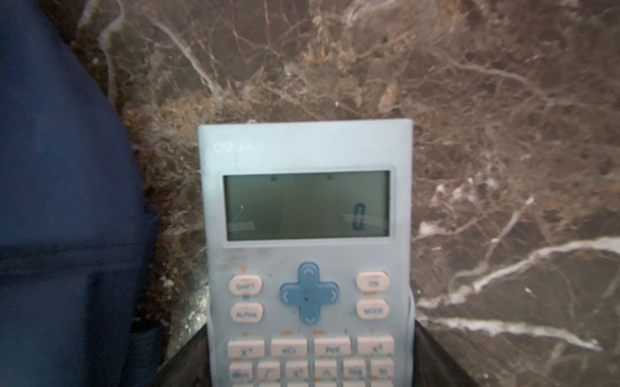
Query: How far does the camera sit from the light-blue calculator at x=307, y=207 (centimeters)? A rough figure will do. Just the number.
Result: 8
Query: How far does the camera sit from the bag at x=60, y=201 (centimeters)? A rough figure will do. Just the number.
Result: 7
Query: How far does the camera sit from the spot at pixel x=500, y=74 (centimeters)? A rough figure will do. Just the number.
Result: 9
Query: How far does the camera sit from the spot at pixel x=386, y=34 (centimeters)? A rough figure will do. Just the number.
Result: 9
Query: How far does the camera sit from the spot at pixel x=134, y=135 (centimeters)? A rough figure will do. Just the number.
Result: 9
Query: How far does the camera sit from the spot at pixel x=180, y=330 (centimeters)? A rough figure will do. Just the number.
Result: 10
